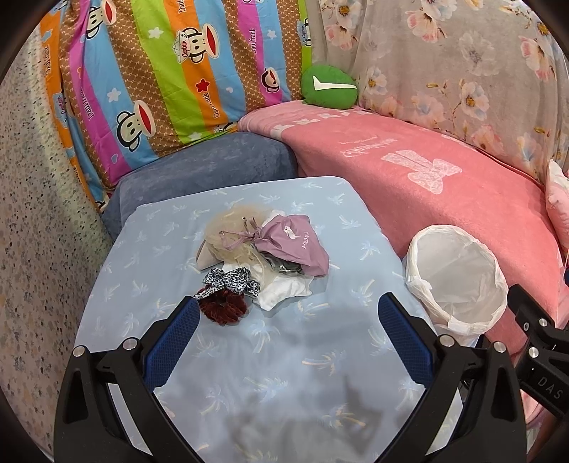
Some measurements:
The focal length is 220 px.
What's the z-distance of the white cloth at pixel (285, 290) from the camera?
The range from the camera to the white cloth at pixel (285, 290) is 29.9 centimetres.

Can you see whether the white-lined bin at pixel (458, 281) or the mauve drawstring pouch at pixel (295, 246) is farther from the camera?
Out of the white-lined bin at pixel (458, 281) and the mauve drawstring pouch at pixel (295, 246), the one further from the camera is the white-lined bin.

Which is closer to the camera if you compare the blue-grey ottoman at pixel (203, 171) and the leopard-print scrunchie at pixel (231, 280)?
Between the blue-grey ottoman at pixel (203, 171) and the leopard-print scrunchie at pixel (231, 280), the one more in the foreground is the leopard-print scrunchie.

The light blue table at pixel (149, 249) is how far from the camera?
The light blue table at pixel (149, 249) lies at roughly 42.8 centimetres from the camera.

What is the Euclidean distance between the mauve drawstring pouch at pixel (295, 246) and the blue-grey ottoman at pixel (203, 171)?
The direct distance between the mauve drawstring pouch at pixel (295, 246) and the blue-grey ottoman at pixel (203, 171) works out to 57.9 centimetres.

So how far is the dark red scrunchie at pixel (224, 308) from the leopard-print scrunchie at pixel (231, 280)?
From the dark red scrunchie at pixel (224, 308) to the leopard-print scrunchie at pixel (231, 280) it is 4.3 centimetres.

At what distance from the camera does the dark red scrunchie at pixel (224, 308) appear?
The camera sees the dark red scrunchie at pixel (224, 308) at a depth of 29.2 centimetres.

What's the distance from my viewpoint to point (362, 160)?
Point (362, 160) sits 58.3 centimetres from the camera.

